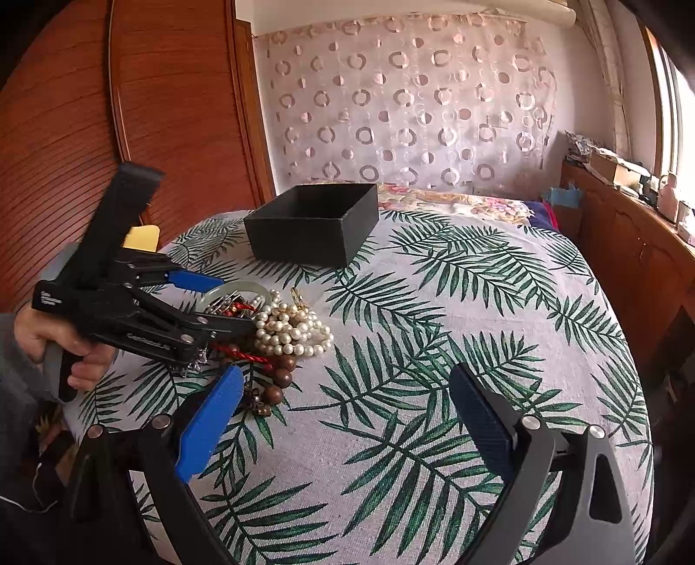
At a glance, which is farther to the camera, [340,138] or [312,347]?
[340,138]

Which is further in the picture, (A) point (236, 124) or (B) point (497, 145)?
(B) point (497, 145)

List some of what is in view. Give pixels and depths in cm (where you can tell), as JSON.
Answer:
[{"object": "pearl necklace", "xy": [291, 328]}, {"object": "floral bed", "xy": [456, 200], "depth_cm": 118.9}]

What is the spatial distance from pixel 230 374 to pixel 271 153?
98.78 inches

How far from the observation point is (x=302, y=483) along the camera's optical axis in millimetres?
120

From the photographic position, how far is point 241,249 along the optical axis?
0.354 m

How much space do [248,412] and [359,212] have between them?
229 mm

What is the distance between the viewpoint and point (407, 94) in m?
1.527

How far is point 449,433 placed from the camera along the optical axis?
0.133m

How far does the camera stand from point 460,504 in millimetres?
97

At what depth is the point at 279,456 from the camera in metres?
0.133

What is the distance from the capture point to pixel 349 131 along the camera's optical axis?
1.844m

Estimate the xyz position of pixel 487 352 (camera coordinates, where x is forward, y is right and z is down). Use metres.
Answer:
(0.174, 0.104, 0.044)

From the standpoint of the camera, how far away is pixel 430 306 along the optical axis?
0.222 metres

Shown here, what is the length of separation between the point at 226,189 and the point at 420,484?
1.355 m

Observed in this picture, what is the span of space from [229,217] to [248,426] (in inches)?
17.66

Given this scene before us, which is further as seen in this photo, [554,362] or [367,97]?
[367,97]

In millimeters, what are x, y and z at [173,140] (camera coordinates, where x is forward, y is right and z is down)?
(778, -695, -614)
